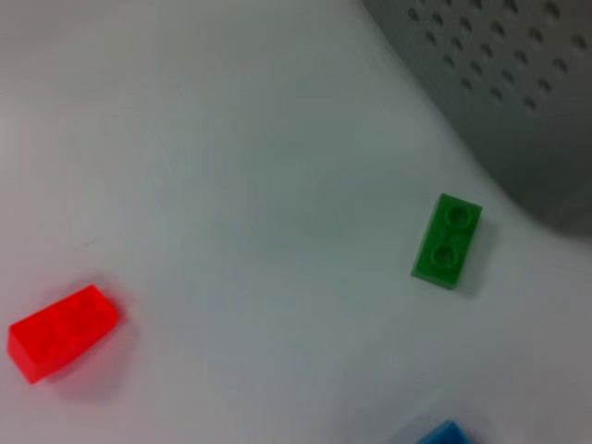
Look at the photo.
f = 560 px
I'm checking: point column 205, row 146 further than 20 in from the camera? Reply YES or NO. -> NO
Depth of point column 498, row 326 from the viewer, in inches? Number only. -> 8.1
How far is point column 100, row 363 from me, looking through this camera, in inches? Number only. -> 7.9
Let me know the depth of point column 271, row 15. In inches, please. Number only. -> 9.5
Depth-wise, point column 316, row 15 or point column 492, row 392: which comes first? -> point column 492, row 392
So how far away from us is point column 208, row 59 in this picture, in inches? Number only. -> 9.3
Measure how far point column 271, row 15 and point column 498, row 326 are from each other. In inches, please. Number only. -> 6.1
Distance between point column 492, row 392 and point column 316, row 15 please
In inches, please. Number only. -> 6.5
